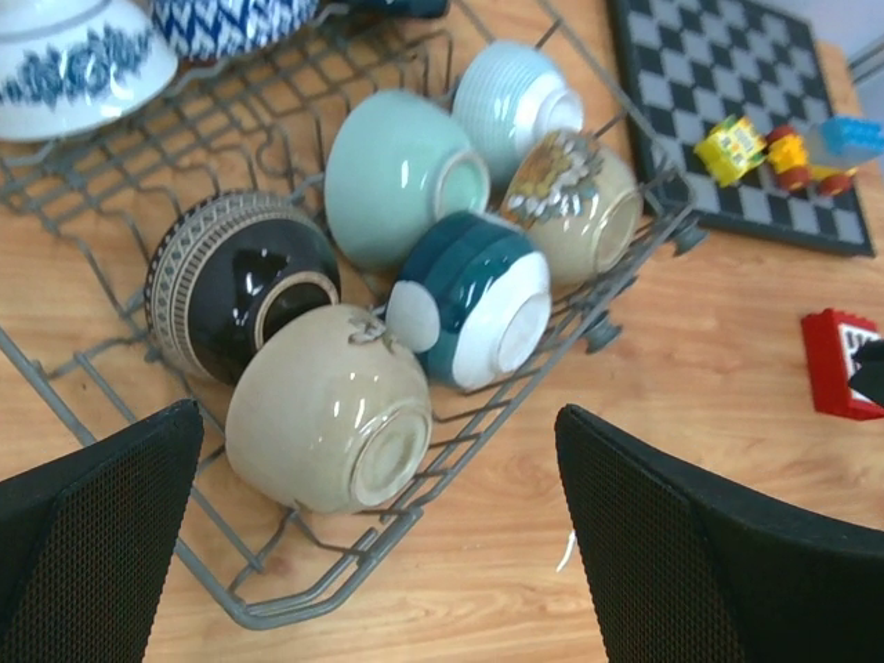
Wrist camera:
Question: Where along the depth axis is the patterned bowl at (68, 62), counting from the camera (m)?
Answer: 0.293

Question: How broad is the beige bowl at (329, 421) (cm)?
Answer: 10.2

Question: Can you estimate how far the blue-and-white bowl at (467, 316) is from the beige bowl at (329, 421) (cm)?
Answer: 10.1

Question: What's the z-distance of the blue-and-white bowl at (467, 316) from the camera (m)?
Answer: 0.328

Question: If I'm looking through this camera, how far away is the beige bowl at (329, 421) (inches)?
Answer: 10.9

